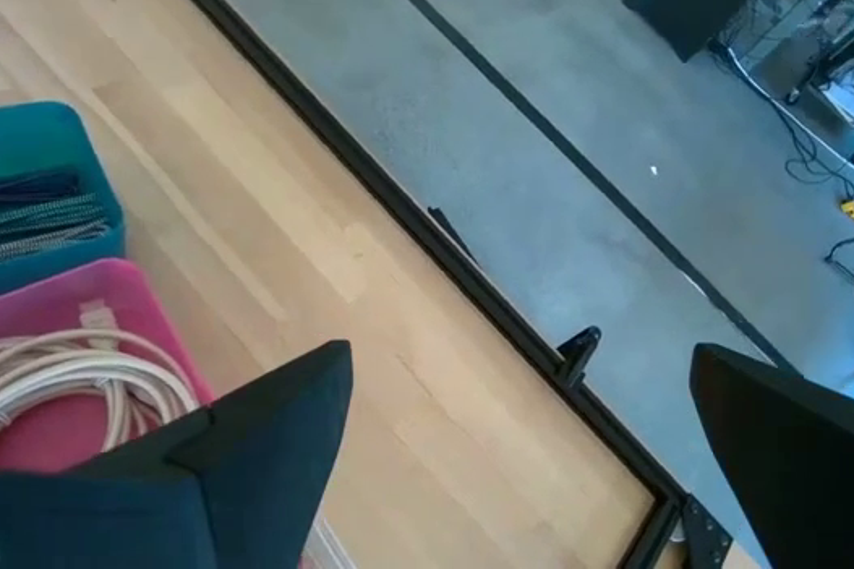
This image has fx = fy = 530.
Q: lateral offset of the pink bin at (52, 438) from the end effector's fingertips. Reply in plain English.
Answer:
Roughly 30.5 cm to the left.
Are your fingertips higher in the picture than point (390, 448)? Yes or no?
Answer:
Yes.
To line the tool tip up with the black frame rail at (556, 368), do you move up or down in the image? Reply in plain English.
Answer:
Should be down.
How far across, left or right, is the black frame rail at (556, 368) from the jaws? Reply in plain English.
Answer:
Approximately 6.8 cm to the right.
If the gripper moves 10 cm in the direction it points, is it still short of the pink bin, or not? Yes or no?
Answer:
Yes
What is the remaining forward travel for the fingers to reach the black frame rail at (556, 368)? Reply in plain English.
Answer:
Estimated 36.7 cm.
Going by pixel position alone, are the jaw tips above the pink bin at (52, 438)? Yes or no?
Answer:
Yes.
